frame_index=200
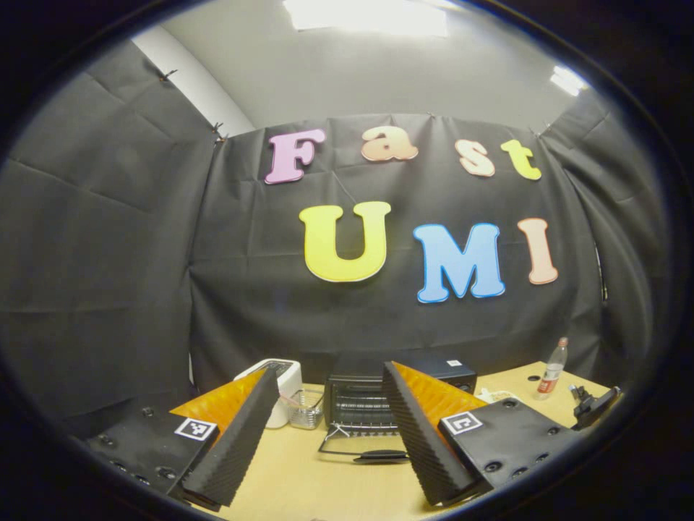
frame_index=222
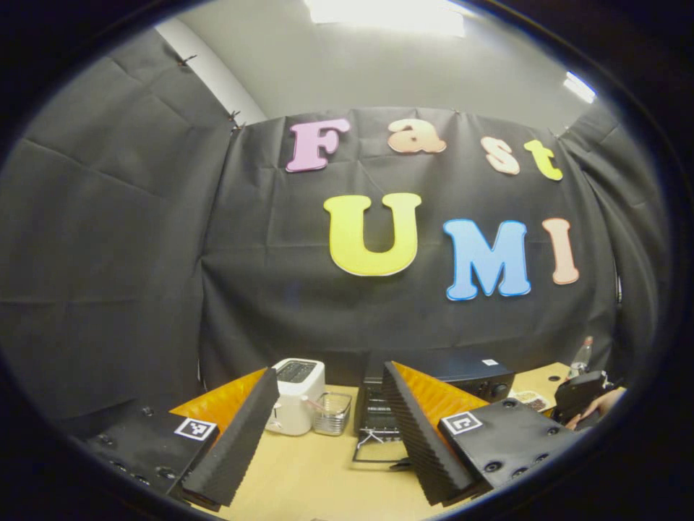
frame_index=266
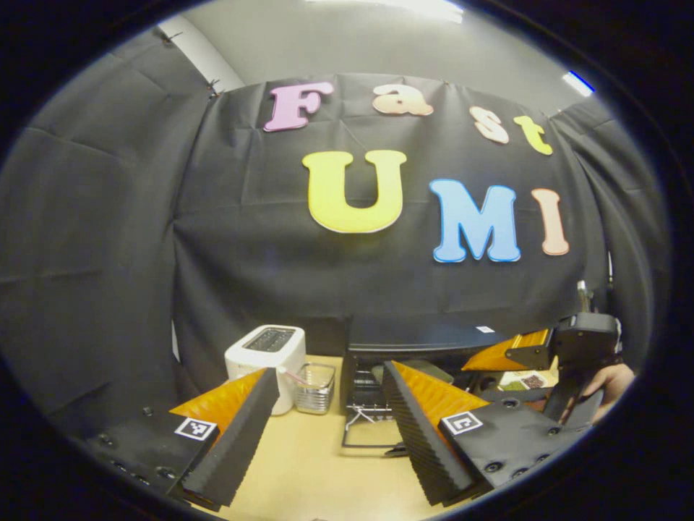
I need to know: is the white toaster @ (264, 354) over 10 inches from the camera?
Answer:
Yes.
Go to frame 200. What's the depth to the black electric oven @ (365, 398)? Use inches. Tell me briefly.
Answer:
Around 22.1 inches.
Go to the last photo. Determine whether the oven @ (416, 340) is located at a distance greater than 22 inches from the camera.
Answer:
No.
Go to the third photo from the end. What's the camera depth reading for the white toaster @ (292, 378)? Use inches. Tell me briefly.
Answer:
About 21.3 inches from the camera.
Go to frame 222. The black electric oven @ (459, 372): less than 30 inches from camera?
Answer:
Yes.
